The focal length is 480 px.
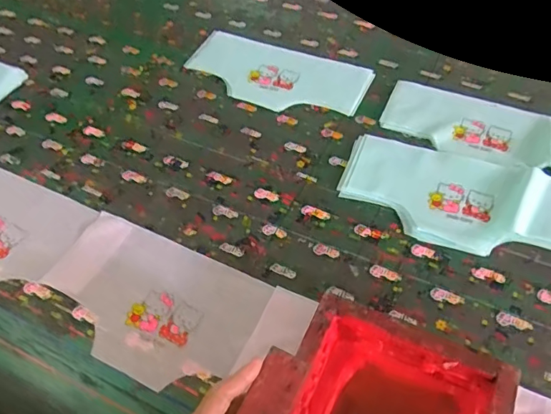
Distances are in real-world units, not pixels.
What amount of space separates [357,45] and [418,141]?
0.268m

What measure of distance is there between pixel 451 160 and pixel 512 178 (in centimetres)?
8.6

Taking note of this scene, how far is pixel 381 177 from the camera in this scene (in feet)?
2.229

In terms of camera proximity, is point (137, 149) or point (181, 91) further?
point (181, 91)

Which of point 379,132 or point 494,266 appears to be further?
point 379,132

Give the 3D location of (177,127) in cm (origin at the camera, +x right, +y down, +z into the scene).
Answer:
(-15.9, -12.8, 76.7)

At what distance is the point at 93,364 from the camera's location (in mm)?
534

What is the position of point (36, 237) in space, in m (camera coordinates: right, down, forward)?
(-0.324, 0.041, 0.644)

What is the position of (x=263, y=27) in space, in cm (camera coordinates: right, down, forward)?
(-2.3, -35.3, 93.7)

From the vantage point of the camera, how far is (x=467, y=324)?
1.804 ft

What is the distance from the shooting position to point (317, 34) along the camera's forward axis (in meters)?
0.922

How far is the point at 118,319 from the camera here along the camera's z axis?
1.853ft

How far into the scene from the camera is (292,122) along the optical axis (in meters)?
0.768

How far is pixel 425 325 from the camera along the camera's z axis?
1.814 ft

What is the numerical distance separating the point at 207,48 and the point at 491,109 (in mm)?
515

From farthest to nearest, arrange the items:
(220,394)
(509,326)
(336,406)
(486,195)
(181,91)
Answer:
1. (181,91)
2. (486,195)
3. (509,326)
4. (336,406)
5. (220,394)

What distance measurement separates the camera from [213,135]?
2.476ft

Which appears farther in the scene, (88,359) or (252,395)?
(88,359)

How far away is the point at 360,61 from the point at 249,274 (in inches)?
18.72

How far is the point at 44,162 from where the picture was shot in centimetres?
72.9

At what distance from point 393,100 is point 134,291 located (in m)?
0.509

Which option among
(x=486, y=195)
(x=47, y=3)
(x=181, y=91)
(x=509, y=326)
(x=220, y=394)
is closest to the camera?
(x=220, y=394)

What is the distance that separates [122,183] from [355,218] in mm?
341
